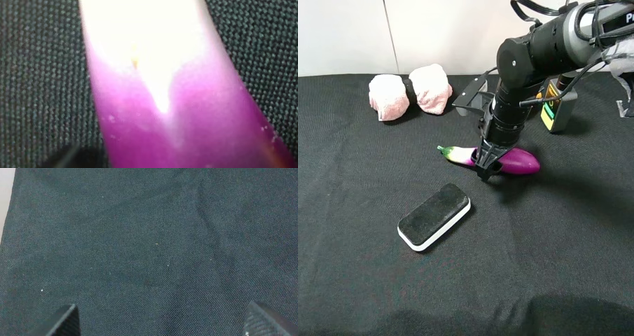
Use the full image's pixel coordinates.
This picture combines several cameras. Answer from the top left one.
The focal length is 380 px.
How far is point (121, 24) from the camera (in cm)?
9.3
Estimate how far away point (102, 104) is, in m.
0.095
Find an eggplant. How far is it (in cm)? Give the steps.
Position in the image: (180, 128)
Endpoints: (98, 115), (228, 56)
Apparent span = √((228 − 98)² + (115 − 56)²) = 143 px
Physical span ≈ 3.6 cm
Depth = focal length × physical span ÷ apparent span = 380 × 3.6 ÷ 143 = 9.6 cm
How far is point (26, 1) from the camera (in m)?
0.120
